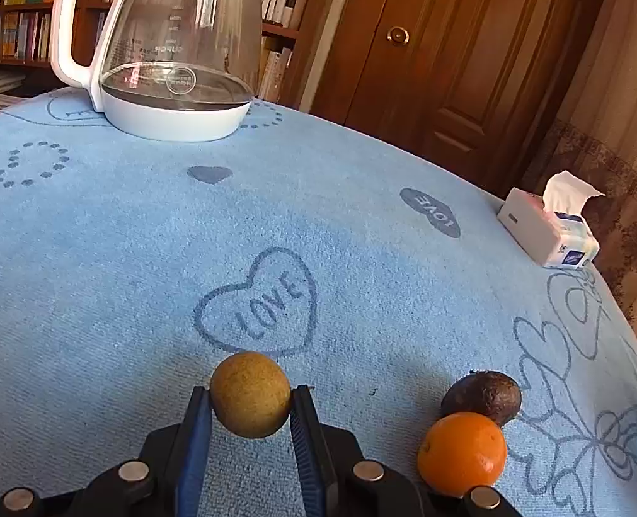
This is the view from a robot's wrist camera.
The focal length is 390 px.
Question: Give the depth of the point at <510, 410> relative to the camera. I need it in millimetres. A rough figure will do. Spell it out.
Answer: One hundred fifty-eight millimetres

Question: Give the depth of the point at <46, 296> relative to the camera. I need it in millimetres. A rough figure will do. Spell it out.
Answer: One hundred forty-two millimetres

Question: Give the depth of the point at <268, 186> relative to the camera. I need it in millimetres. A rough figure will do. Spell it out.
Answer: Two hundred eighty-five millimetres

